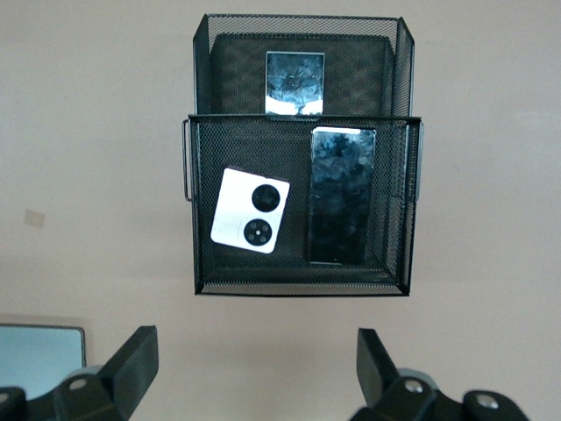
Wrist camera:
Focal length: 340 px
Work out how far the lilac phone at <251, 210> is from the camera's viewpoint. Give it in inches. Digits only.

15.0

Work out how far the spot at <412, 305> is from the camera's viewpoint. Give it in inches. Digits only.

21.7

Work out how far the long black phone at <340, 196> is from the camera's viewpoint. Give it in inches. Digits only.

15.1

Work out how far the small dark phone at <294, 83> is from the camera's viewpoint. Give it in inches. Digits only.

16.9

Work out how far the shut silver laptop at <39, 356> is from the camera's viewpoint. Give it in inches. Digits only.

21.9

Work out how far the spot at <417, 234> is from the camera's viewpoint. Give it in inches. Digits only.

21.1

